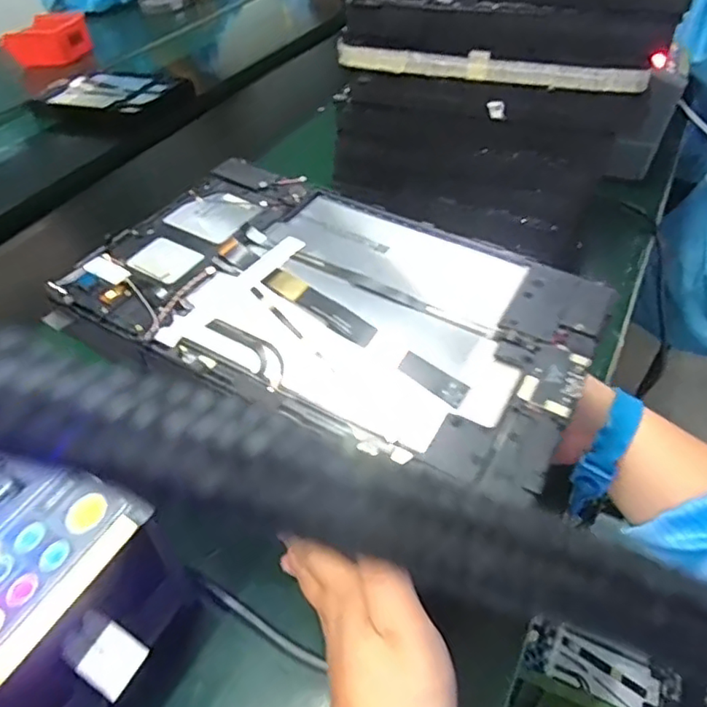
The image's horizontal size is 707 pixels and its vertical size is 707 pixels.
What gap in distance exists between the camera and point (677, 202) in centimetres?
101.2

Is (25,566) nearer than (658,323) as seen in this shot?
Yes

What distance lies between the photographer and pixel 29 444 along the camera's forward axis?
300 mm

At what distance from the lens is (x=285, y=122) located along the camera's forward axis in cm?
145.0

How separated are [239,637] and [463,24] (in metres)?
0.46

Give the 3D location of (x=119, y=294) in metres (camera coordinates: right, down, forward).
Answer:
(-0.112, -0.028, 0.277)

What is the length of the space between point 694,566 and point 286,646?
242 mm

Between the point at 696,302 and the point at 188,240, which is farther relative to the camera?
the point at 696,302

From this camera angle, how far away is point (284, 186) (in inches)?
13.40

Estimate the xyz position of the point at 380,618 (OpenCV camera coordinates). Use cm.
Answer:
(1.1, 11.1, 24.2)

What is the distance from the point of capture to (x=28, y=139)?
3.200 ft

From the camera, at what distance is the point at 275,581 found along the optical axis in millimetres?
366

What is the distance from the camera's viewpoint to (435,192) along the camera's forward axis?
554mm

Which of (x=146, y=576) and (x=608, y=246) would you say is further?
(x=608, y=246)

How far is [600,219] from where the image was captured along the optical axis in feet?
2.06

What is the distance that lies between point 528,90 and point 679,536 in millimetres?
342

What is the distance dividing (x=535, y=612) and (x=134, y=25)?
1.63 metres

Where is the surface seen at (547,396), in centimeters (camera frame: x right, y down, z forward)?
(7.9, 1.7, 23.6)

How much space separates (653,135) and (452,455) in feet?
2.00

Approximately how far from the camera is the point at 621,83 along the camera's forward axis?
0.44 m

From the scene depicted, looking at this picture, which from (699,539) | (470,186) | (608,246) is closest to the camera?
(699,539)

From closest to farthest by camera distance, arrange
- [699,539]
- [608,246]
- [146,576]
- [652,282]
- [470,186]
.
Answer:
1. [146,576]
2. [699,539]
3. [470,186]
4. [608,246]
5. [652,282]
